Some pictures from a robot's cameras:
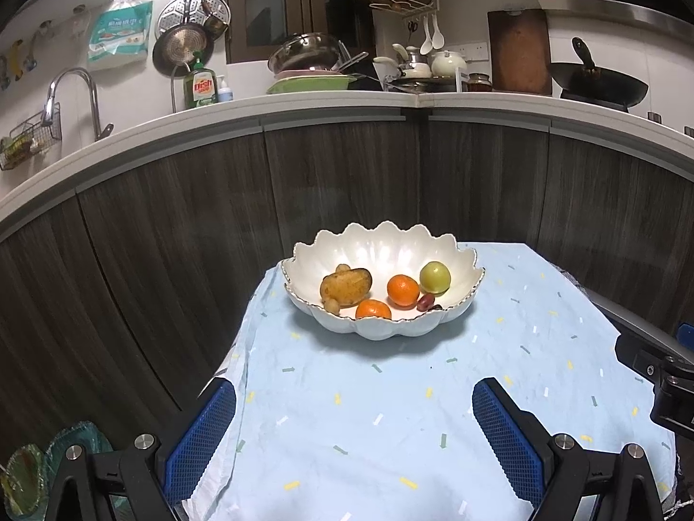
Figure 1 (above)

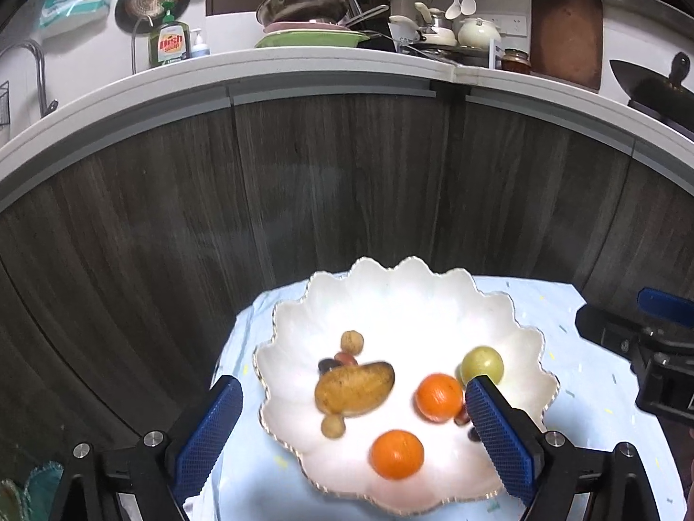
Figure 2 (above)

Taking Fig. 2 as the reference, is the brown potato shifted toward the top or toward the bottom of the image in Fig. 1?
toward the top
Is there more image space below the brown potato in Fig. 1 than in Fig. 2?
yes
